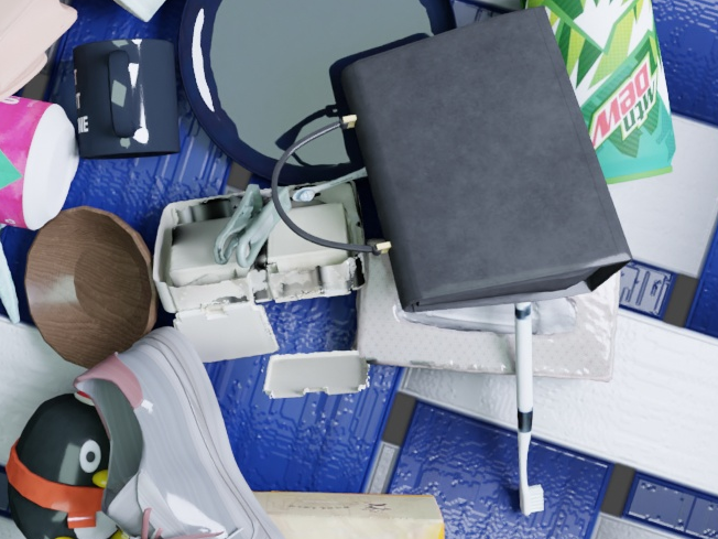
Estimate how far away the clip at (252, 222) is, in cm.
67.3
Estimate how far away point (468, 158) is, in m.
0.611
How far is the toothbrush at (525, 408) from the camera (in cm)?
69.9
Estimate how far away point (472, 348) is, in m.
0.675
